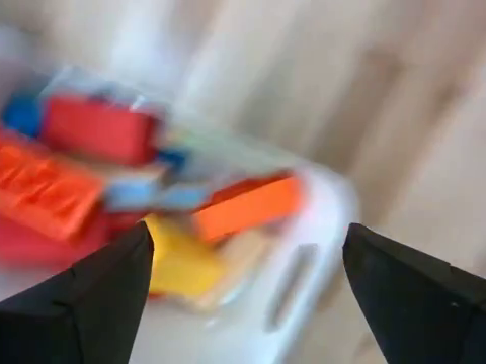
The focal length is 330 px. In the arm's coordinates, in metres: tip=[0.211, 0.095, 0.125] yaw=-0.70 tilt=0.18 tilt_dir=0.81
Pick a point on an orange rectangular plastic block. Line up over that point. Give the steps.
Orange rectangular plastic block: at (259, 200)
Where the gripper would land: (232, 191)
Error right in the picture ≈ 0.016 m
Error up in the picture ≈ -0.004 m
Picture right, in the arm's axes = (cos(yaw), sin(yaw)) = (cos(-0.70), sin(-0.70)) = (0.765, -0.644)
Picture up, in the arm's axes = (-sin(yaw), cos(yaw)) = (0.644, 0.765)
Move = error right × picture right + error up × picture up = 0.016 × (0.765, -0.644) + (-0.004) × (0.644, 0.765) = (0.010, -0.013) m
New position = tip + move = (0.211, 0.095) + (0.010, -0.013) = (0.221, 0.082) m
Distance to move = √(0.010² + (-0.013)²) = 0.016 m
Already lined up (within 0.02 m)? 0.016 < 0.02, so yes
